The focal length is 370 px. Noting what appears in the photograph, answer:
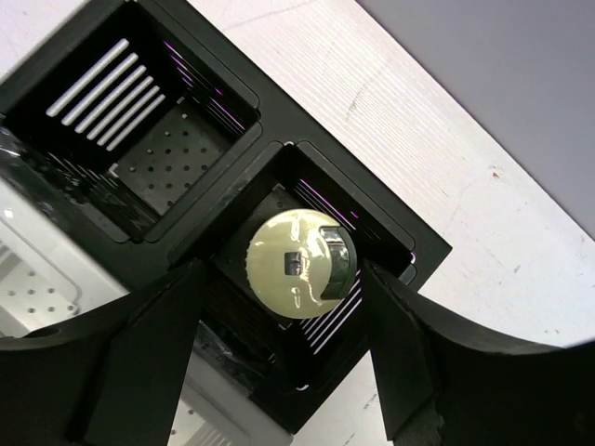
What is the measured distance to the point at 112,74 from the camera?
0.587ft

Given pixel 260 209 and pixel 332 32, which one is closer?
pixel 260 209

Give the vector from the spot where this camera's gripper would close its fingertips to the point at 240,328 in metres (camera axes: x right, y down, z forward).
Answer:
(-0.018, 0.027, 0.008)

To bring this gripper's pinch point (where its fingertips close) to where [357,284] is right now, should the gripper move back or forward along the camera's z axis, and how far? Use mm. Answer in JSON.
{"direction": "forward", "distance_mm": 22}

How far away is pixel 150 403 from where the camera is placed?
9.7 cm

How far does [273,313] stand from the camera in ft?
0.845

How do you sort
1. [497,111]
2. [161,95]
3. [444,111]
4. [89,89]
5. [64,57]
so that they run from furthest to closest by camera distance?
[444,111] → [497,111] → [161,95] → [89,89] → [64,57]

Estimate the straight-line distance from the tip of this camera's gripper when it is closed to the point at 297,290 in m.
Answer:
0.011

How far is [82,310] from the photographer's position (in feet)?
0.474

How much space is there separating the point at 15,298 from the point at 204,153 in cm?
15.8

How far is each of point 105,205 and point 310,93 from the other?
0.627 ft

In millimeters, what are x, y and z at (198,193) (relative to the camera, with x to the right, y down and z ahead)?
(-41, -14, 151)

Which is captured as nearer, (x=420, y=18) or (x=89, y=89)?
(x=89, y=89)

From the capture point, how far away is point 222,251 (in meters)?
0.256

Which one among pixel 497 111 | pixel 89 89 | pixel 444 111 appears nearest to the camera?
pixel 89 89

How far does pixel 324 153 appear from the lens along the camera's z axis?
0.157m

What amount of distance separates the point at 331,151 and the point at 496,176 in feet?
0.697

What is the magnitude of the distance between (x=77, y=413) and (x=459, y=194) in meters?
0.299

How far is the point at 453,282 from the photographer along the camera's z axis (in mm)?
296

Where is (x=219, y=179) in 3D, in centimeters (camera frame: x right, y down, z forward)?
(-3.3, -2.0, 15.2)

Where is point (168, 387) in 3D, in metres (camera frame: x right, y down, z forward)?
(-0.039, 0.048, 0.110)

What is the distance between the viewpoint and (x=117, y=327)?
0.081m

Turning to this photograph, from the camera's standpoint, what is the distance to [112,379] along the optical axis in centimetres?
7.7

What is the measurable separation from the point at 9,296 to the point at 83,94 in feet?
0.505

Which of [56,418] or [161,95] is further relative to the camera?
[161,95]

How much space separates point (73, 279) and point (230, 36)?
227 millimetres

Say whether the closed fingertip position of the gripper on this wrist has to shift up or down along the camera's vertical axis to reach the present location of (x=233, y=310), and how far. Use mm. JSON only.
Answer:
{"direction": "down", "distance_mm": 25}
